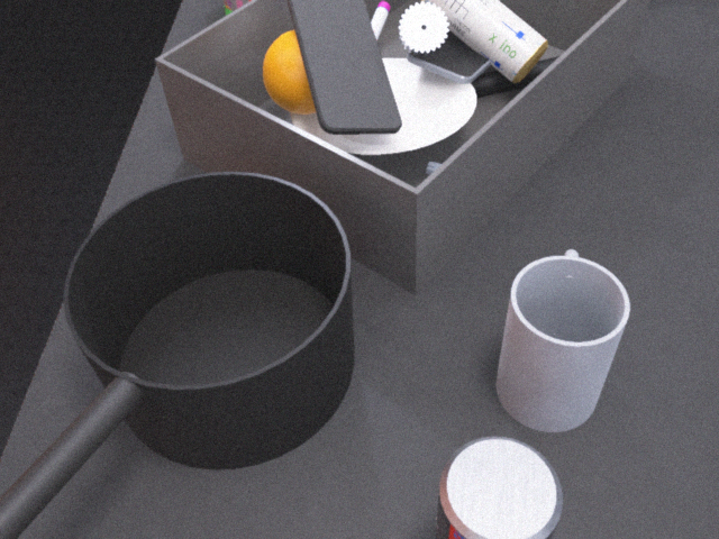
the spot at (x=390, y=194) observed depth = 58.4 centimetres.
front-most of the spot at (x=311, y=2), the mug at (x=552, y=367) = The mug at (x=552, y=367).
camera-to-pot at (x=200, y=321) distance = 63.9 centimetres.
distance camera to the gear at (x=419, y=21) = 74.0 centimetres.
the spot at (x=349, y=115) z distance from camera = 65.8 centimetres.
